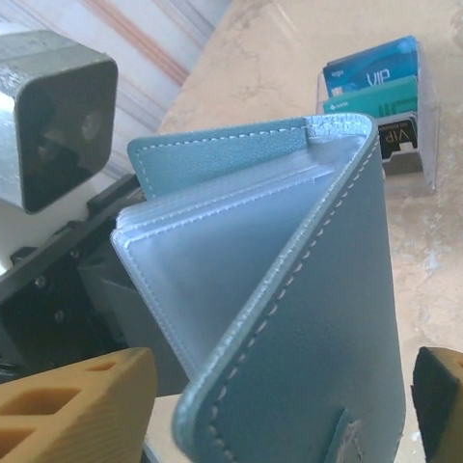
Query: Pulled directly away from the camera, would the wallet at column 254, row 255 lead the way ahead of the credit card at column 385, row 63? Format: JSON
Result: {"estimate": "no"}
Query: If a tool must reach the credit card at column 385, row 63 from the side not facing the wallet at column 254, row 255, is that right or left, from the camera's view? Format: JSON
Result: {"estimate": "right"}
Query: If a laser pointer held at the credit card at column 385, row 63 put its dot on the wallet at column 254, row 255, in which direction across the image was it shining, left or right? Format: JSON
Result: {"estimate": "left"}
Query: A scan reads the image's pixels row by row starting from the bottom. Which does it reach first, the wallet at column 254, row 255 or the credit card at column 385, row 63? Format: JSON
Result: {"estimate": "the wallet"}
